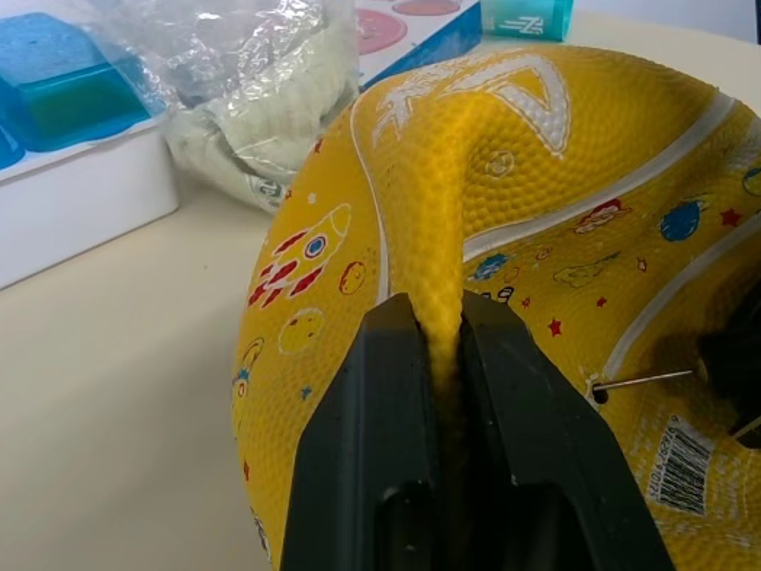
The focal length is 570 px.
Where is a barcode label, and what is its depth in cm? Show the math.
Pixel: (684, 454)
Edge pixels: (657, 457), (707, 471)
Apparent size = sqrt((707 - 657)^2 + (471 - 457)^2) = 52 px
True size: about 1.3 cm
Distance from the camera = focal length * true size / apparent size = 570 * 1.3 / 52 = 14.2 cm
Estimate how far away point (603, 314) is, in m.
0.165
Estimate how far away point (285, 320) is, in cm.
13.8
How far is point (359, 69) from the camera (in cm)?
37.5
